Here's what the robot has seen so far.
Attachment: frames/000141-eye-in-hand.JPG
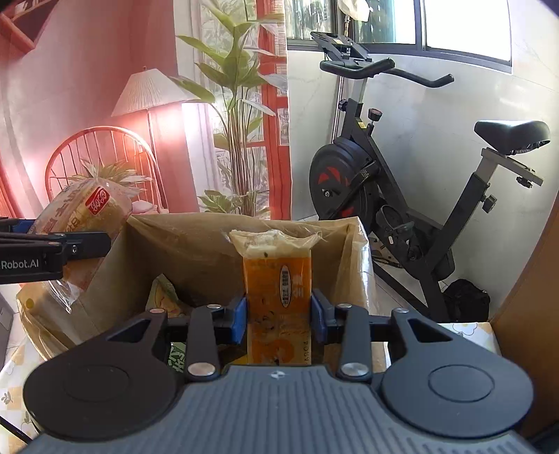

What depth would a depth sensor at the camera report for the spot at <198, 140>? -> 79.1 centimetres
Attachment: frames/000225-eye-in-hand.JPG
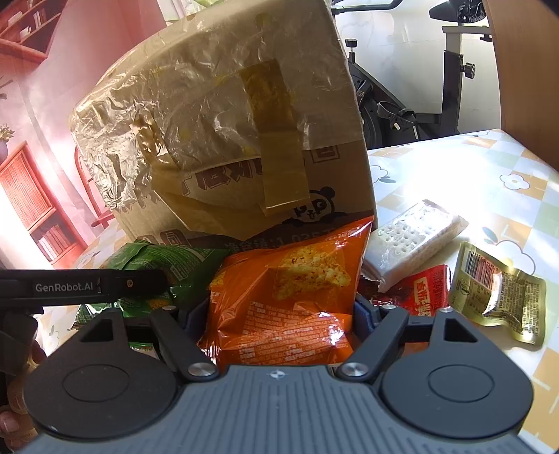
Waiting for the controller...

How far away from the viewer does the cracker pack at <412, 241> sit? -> 18.2 centimetres
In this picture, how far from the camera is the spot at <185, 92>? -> 16.9 centimetres
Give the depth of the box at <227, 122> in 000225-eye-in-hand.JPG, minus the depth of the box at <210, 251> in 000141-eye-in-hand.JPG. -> -8.8 centimetres
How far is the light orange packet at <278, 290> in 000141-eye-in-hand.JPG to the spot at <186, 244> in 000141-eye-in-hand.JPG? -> 18.4 centimetres
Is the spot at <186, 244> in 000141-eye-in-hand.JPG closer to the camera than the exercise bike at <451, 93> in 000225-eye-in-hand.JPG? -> yes
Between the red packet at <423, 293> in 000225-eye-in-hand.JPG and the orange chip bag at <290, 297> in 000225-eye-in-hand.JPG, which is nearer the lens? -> the orange chip bag
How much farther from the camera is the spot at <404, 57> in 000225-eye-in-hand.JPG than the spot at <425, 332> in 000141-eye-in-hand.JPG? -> 85.2 centimetres
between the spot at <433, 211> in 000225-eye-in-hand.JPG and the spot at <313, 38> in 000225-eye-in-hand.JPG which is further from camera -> the spot at <433, 211> in 000225-eye-in-hand.JPG
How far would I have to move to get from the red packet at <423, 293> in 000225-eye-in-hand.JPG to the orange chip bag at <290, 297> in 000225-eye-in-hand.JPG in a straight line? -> 10.0 centimetres
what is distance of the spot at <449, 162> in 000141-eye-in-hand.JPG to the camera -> 88.2 centimetres
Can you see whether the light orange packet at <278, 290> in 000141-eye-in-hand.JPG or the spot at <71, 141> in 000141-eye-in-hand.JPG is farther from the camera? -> the spot at <71, 141> in 000141-eye-in-hand.JPG
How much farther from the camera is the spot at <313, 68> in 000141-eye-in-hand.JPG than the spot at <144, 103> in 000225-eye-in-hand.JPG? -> 97.6 centimetres
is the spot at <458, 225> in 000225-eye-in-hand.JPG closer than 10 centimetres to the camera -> no
